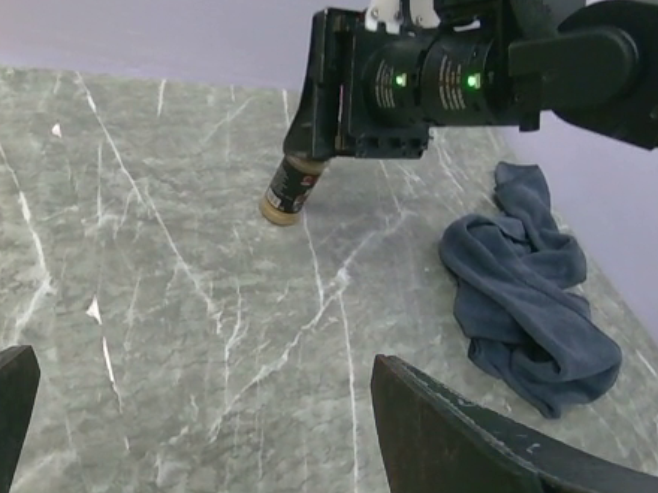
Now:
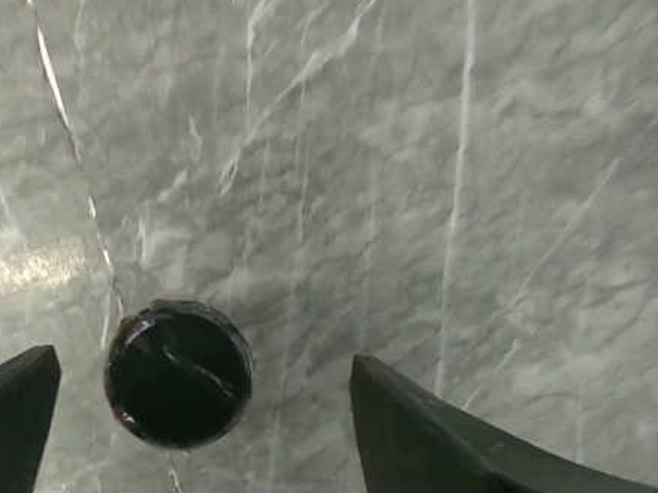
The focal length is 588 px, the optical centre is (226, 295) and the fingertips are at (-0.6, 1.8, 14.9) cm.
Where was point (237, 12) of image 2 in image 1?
[219, 340]
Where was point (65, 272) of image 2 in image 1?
[105, 484]
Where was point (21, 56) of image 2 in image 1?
[91, 350]
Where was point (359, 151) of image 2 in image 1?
[293, 423]
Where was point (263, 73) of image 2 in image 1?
[235, 374]
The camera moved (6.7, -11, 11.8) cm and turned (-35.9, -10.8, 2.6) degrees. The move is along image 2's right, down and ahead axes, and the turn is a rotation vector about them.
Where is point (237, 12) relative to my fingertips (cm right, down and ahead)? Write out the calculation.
Match in image 1: (219, 340)
Lens distortion: small
With the camera's turn undone = (219, 340) rotated by (35.9, 10.8, -2.6) degrees = (336, -72)
Disparity in x = 336 - 237 = 99 px
Pixels from centre = 336 - 226 = 110 px
Depth = (focal length · move right - pixels from centre · move ahead) / disparity = (588 · 6.7 - 110 · 11.8) / 99 = (3939.6 - 1298) / 99 = 2641.6 / 99 = 26.7 cm
Right of the camera = (x - centre x) · depth / focal length = (237 - 226) · 26.7 / 588 = 0.5 cm
Down from the camera = (y - centre y) · depth / focal length = (12 - 295) · 26.7 / 588 = -12.9 cm
Offset = (right, down, depth) - fingertips = (0.5, -12.9, 26.7) - (-0.6, 1.8, 14.9) = (1.1, -14.7, 11.8) cm
Between the fingers? no
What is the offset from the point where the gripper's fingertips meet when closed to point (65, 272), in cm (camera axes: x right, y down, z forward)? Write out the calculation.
Match in image 1: (105, 484)
Lens distortion: small
With the camera's turn undone = (105, 484) rotated by (35.9, 10.8, -2.6) degrees = (221, 105)
Disparity in y = 105 - 272 = -167 px
Pixels from centre = 105 - 295 = -190 px
Depth = (focal length · move down - pixels from centre · move ahead) / disparity = (588 · (-11) - (-190) · 11.8) / (-167) = (-6468 - (-2242)) / (-167) = -4226 / (-167) = 25.3 cm
Right of the camera = (x - centre x) · depth / focal length = (65 - 226) · 25.3 / 588 = -6.9 cm
Down from the camera = (y - centre y) · depth / focal length = (272 - 295) · 25.3 / 588 = -1.0 cm
Offset = (right, down, depth) - fingertips = (-6.9, -1.0, 25.3) - (-0.6, 1.8, 14.9) = (-6.3, -2.8, 10.4) cm
Between the fingers? no
